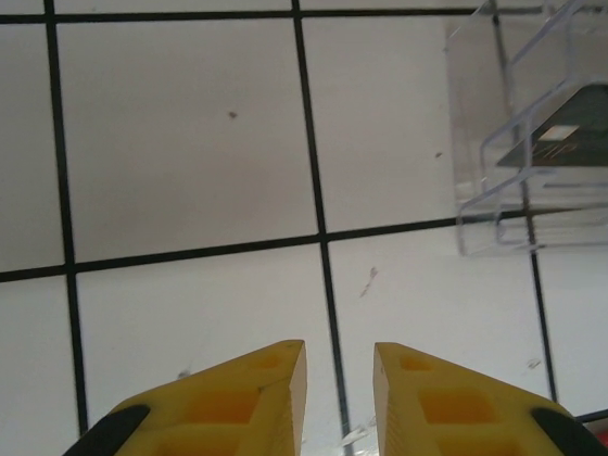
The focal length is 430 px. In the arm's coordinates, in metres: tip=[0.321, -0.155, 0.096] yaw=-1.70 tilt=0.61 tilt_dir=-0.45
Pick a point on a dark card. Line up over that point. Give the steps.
Dark card: pixel (603, 133)
Going straight down, the gripper lands at: (292, 310)
Offset right in the image ≈ 0.107 m
Offset up in the image ≈ 0.067 m
Image right, in the arm's axes = (cos(yaw), sin(yaw)) = (cos(-1.70), sin(-1.70)) = (-0.129, -0.992)
Image up, in the arm's axes = (-sin(yaw), cos(yaw)) = (0.992, -0.129)
Move = offset right × image right + offset up × image up = 0.107 × (-0.129, -0.992) + 0.067 × (0.992, -0.129) = (0.053, -0.115) m
New position = tip + move = (0.321, -0.155) + (0.053, -0.115) = (0.374, -0.270) m
Length of the move = √(0.053² + (-0.115)²) = 0.127 m
Lined up before the move (within 0.02 m)? 0.127 ≥ 0.02, so no
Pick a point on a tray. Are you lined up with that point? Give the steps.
Tray: pixel (478, 192)
Going straight down, the gripper lands at: (292, 310)
Offset right in the image ≈ 0.085 m
Offset up in the image ≈ 0.051 m
Image right, in the arm's axes = (cos(yaw), sin(yaw)) = (cos(-1.70), sin(-1.70)) = (-0.129, -0.992)
Image up, in the arm's axes = (-sin(yaw), cos(yaw)) = (0.992, -0.129)
Move = offset right × image right + offset up × image up = 0.085 × (-0.129, -0.992) + 0.051 × (0.992, -0.129) = (0.040, -0.091) m
New position = tip + move = (0.321, -0.155) + (0.040, -0.091) = (0.361, -0.246) m
Length of the move = √(0.040² + (-0.091)²) = 0.099 m
Lined up (within 0.02 m)? 0.099 ≥ 0.02, so no
